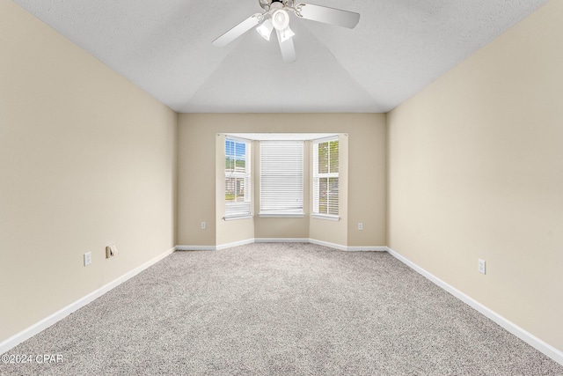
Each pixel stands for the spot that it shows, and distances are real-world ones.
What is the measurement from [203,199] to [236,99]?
169 centimetres

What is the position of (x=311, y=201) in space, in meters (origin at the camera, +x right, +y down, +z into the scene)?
(0.58, 0.25, 4.74)

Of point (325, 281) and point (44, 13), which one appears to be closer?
point (44, 13)

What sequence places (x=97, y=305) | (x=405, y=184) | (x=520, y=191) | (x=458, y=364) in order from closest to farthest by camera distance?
(x=458, y=364), (x=520, y=191), (x=97, y=305), (x=405, y=184)

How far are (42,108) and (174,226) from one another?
2498 millimetres

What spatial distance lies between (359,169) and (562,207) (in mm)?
2612

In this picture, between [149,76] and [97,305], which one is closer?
[97,305]

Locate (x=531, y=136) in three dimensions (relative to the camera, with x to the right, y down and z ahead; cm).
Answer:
(176, -36, 174)

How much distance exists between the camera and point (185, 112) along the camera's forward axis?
4090 mm

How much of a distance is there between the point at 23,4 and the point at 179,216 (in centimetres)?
297

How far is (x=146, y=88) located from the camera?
10.4 ft

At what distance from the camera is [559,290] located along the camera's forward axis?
5.19 ft

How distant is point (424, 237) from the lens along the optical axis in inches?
120

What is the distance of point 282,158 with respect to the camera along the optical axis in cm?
481

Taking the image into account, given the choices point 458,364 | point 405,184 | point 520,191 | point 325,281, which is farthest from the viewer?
point 405,184

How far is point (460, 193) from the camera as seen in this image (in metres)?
2.44

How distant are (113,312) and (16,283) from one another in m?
0.71

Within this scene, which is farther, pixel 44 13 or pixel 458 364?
pixel 44 13

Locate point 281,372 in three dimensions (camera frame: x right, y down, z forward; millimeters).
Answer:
(3, 1088, 1455)

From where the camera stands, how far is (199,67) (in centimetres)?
310

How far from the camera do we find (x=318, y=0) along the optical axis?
224 centimetres

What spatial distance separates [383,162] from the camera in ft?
13.4

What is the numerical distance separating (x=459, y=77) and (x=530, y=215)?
1.45 metres
